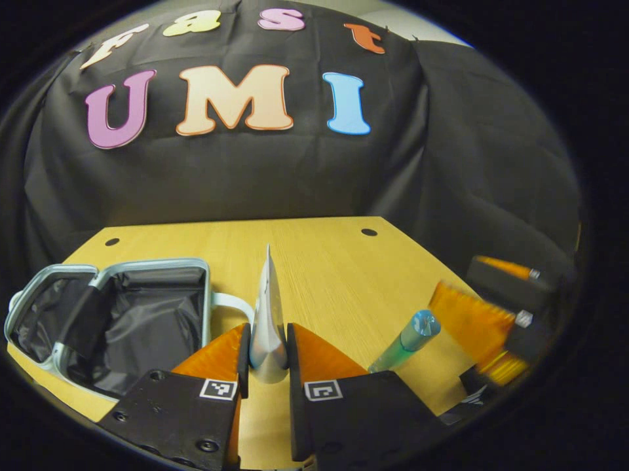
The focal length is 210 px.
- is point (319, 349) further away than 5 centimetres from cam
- Yes
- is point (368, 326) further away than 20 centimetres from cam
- Yes
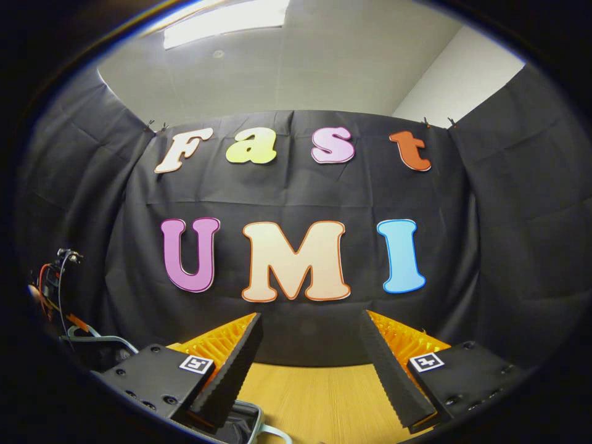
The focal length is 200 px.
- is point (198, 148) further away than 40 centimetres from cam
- Yes
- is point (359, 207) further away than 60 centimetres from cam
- Yes
